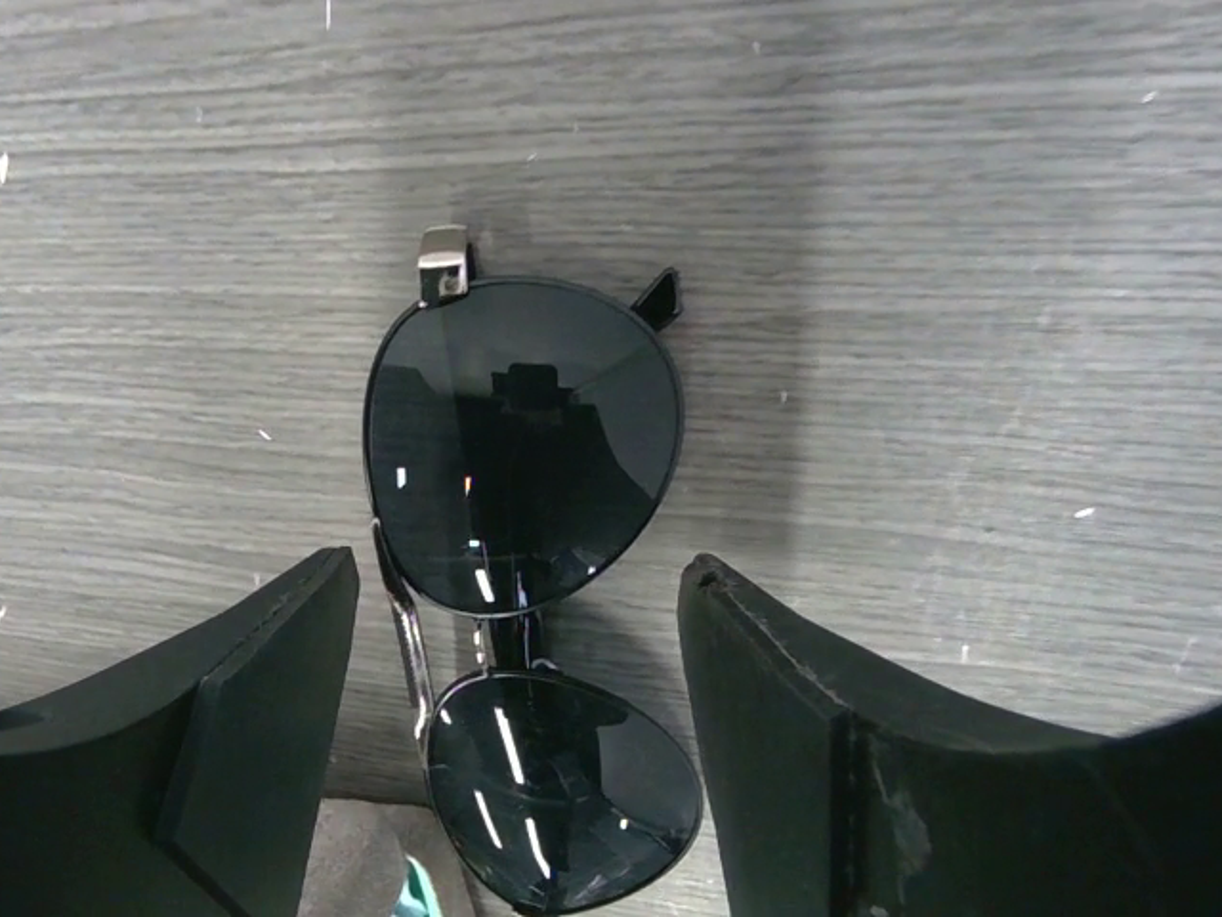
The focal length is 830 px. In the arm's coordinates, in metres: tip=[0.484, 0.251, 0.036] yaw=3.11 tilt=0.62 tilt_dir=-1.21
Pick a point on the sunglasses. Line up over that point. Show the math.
Sunglasses: at (520, 449)
Spot straight below the gripper: (509, 568)
Offset right in the picture ≈ 0.003 m
Offset up in the picture ≈ 0.023 m
Picture right, in the arm's axes = (cos(yaw), sin(yaw)) = (cos(3.11), sin(3.11)) = (-1.000, 0.032)
Picture up, in the arm's axes = (-sin(yaw), cos(yaw)) = (-0.032, -1.000)
Move = offset right · picture right + offset up · picture up = 0.003 · (-1.000, 0.032) + 0.023 · (-0.032, -1.000) = (-0.004, -0.023) m
New position = tip + move = (0.484, 0.251) + (-0.004, -0.023) = (0.480, 0.228) m
Distance to move = √((-0.004)² + (-0.023)²) = 0.023 m
Already lined up (within 0.02 m)? 0.023 ≥ 0.02, so no
